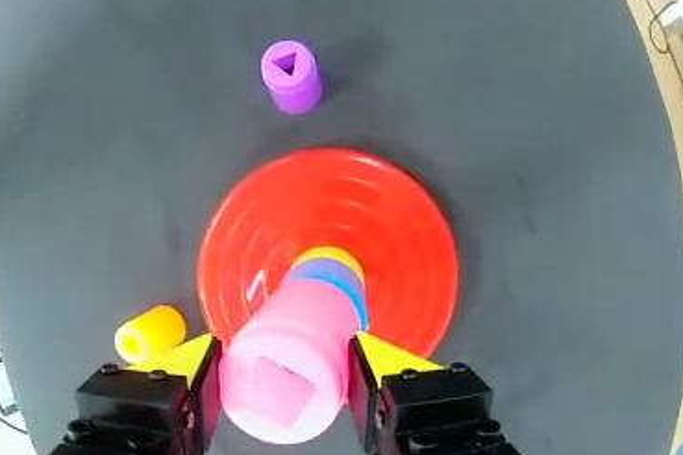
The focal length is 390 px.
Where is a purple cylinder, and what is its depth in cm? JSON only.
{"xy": [293, 82], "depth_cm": 21.6}
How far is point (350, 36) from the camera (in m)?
0.263
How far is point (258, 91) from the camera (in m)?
0.270
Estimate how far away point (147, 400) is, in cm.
7.3
